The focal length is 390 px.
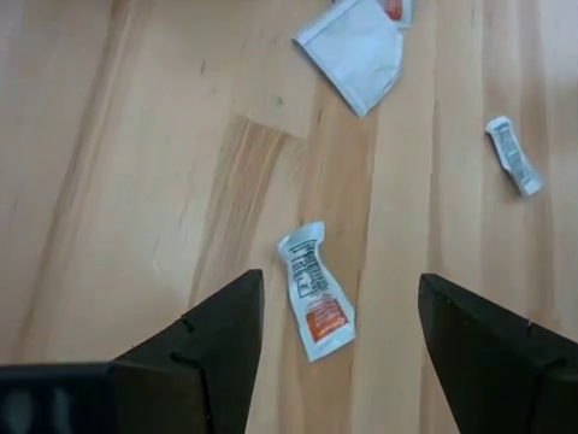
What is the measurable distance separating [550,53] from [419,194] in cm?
22.3

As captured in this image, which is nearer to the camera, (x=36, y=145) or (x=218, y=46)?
(x=36, y=145)

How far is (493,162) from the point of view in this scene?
273 mm

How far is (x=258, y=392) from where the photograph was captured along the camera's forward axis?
175 millimetres

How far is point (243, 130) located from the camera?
7.71 inches

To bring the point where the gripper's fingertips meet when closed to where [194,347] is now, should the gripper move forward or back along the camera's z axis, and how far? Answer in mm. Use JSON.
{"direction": "back", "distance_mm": 44}

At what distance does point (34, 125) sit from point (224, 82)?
0.084 m

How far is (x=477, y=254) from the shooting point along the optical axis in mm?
249

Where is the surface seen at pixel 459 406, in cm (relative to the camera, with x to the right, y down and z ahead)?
(3.7, 4.1, 8.2)

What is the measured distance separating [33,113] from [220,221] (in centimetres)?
8.5

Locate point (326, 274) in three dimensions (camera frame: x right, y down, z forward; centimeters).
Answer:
(1.9, 2.9, 19.6)

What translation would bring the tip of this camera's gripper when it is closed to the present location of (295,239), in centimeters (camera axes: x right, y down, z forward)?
(-1.3, -0.9, 8.4)

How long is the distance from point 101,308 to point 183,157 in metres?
0.072

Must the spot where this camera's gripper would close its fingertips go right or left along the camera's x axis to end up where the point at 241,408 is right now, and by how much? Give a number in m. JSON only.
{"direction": "left", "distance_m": 0.026}

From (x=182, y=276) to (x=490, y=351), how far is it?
0.430ft

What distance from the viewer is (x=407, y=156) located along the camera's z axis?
23.9 centimetres

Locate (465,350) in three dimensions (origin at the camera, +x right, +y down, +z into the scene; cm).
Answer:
(3.7, 2.8, 7.9)

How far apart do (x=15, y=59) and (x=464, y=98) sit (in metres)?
0.260

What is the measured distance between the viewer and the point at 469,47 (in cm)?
28.5

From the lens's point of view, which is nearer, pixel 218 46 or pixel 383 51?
pixel 218 46

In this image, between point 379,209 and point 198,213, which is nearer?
point 198,213

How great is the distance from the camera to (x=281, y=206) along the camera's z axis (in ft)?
0.645

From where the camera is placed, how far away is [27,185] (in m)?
0.154

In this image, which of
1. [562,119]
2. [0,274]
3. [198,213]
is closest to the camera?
[0,274]

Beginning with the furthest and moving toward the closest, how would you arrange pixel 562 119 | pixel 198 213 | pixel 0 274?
pixel 562 119 → pixel 198 213 → pixel 0 274

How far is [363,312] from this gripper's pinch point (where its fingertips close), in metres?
0.104

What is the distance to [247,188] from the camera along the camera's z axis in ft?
0.627
